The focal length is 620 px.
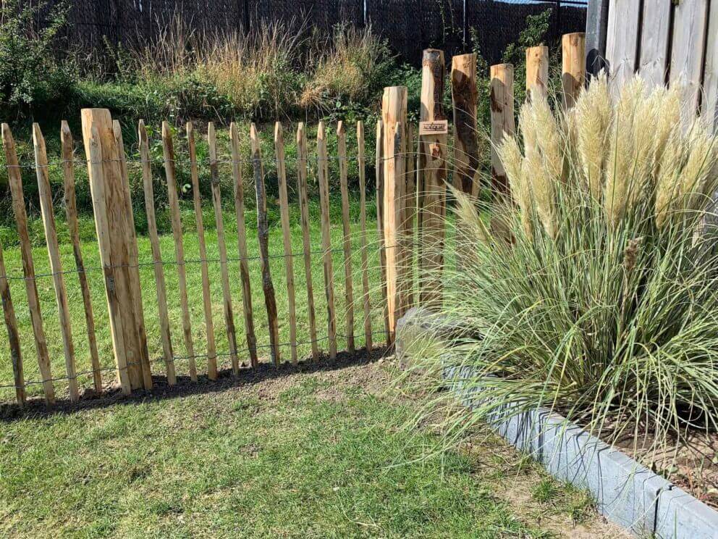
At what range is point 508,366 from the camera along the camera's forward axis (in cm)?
277

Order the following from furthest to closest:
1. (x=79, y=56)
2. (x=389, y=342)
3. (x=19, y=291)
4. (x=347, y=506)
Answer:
(x=79, y=56) → (x=19, y=291) → (x=389, y=342) → (x=347, y=506)

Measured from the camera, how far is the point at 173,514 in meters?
2.44

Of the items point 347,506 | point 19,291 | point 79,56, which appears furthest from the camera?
point 79,56

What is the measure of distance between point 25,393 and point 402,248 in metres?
2.27

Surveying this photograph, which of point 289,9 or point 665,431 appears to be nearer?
point 665,431

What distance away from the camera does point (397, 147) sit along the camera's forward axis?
3.61 metres

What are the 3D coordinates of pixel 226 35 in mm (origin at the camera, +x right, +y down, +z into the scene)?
(-2229, -3951, 10398)

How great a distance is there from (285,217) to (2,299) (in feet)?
4.98

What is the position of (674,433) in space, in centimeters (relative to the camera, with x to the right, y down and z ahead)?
(126, 65, 246)

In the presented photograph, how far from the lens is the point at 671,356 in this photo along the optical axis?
2217mm

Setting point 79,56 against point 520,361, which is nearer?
point 520,361

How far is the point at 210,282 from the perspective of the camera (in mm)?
5387

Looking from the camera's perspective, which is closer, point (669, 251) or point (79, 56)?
point (669, 251)

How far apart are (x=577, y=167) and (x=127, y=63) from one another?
903cm

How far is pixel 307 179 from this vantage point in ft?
25.3

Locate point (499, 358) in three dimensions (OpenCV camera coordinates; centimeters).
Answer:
(60, 38, 265)

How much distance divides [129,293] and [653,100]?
106 inches

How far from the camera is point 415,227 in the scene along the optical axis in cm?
379

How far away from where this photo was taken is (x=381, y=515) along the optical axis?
2367 millimetres

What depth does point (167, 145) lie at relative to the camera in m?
3.20

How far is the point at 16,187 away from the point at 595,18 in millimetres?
3444

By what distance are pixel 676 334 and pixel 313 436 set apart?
1.66 m
